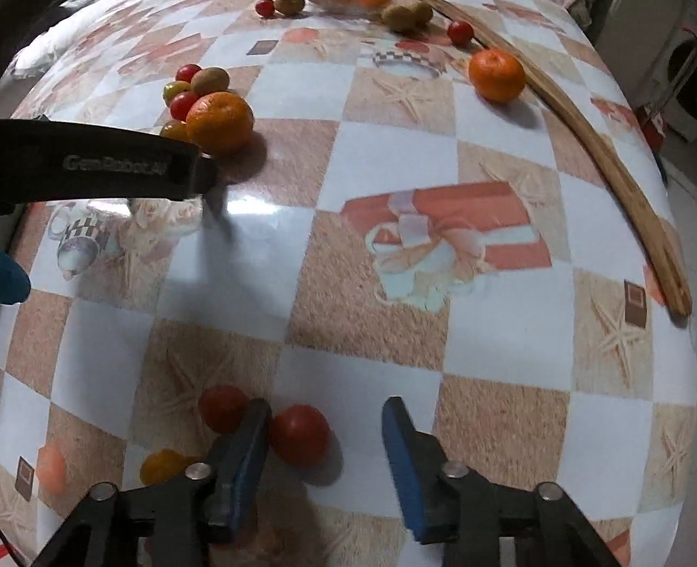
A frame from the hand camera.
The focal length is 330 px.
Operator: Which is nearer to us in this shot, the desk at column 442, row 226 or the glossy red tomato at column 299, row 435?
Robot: glossy red tomato
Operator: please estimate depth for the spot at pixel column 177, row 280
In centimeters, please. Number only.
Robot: 14.5
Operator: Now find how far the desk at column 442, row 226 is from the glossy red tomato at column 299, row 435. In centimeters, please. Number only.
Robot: 11.0
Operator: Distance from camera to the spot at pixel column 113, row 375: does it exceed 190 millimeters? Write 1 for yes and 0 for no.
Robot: 0
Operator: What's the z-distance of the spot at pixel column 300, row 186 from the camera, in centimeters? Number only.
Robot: 16.0
